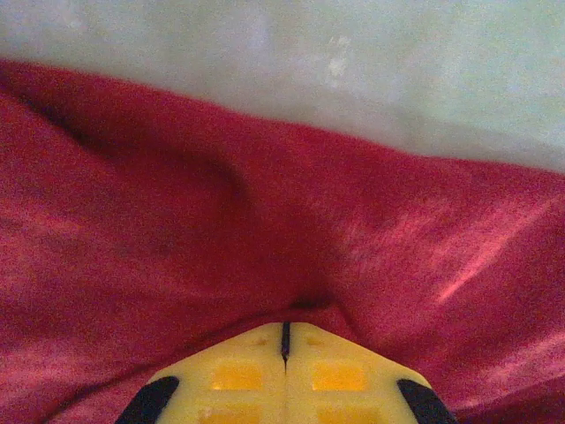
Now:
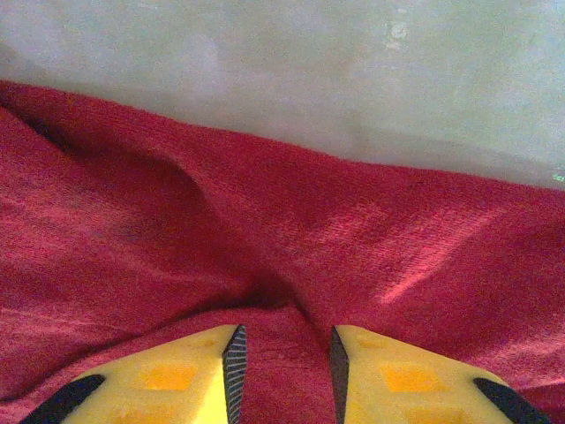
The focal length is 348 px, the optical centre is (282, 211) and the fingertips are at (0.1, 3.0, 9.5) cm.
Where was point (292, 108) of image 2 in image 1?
[348, 97]
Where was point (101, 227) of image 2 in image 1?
[123, 241]
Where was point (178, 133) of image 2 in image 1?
[229, 123]
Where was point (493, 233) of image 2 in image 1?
[542, 225]
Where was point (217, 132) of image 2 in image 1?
[271, 122]
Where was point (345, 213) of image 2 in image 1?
[414, 210]
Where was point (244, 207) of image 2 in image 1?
[307, 208]
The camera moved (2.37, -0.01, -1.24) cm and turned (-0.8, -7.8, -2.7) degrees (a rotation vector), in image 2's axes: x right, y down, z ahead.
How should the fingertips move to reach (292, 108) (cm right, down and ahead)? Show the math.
Same point in image 1: (348, 97)
Lens distortion: small
Without the rotation = (348, 97) rotated by (0.8, 7.8, 2.7) degrees = (405, 92)
Parallax in x = 405 - 292 = 113 px
Pixels from centre = 405 - 282 = 123 px
Depth = (focal length × move right - pixels from centre × move ahead) / parallax = (348 × 2.37 - 123 × (-1.24)) / 113 = (824.76 - (-152.52)) / 113 = 977.28 / 113 = 8.6 cm
Right of the camera = (x - centre x) × depth / focal length = (292 - 282) × 8.6 / 348 = 0.2 cm
Down from the camera = (y - centre y) × depth / focal length = (108 - 211) × 8.6 / 348 = -2.5 cm
Offset = (right, down, depth) - fingertips = (0.2, -2.5, 8.6) - (0.1, 3.0, 9.5) = (0.1, -5.5, -0.9) cm
If I closed now, would that point be between the fingertips? no
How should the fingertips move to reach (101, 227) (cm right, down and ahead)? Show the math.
Same point in image 1: (123, 241)
Lens distortion: small
Without the rotation = (123, 241) rotated by (0.8, 7.8, 2.7) degrees = (176, 229)
Parallax in x = 176 - 101 = 75 px
Pixels from centre = 176 - 282 = -106 px
Depth = (focal length × move right - pixels from centre × move ahead) / parallax = (348 × 2.37 - (-106) × (-1.24)) / 75 = (824.76 - 131.44) / 75 = 693.32 / 75 = 9.2 cm
Right of the camera = (x - centre x) × depth / focal length = (101 - 282) × 9.2 / 348 = -4.8 cm
Down from the camera = (y - centre y) × depth / focal length = (227 - 211) × 9.2 / 348 = 0.4 cm
Offset = (right, down, depth) - fingertips = (-4.8, 0.4, 9.2) - (0.1, 3.0, 9.5) = (-4.9, -2.6, -0.3) cm
If I closed now, would that point be between the fingertips? no
